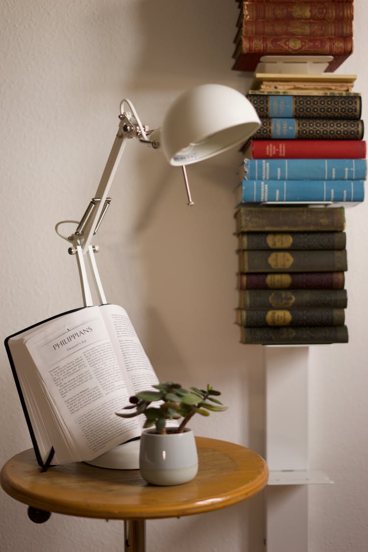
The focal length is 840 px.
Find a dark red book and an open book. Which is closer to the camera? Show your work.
Dark red book: pixel (292, 281), depth ≈ 141.5 cm
Open book: pixel (79, 382), depth ≈ 117.9 cm
Compare the depths: 117.9 < 141.5
Closer to the camera: open book
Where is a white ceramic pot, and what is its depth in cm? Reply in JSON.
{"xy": [168, 458], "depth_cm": 109.6}
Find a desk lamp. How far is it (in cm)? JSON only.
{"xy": [180, 147], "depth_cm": 105.2}
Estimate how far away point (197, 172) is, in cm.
153.9
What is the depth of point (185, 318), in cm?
152.8
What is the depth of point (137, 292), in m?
1.523
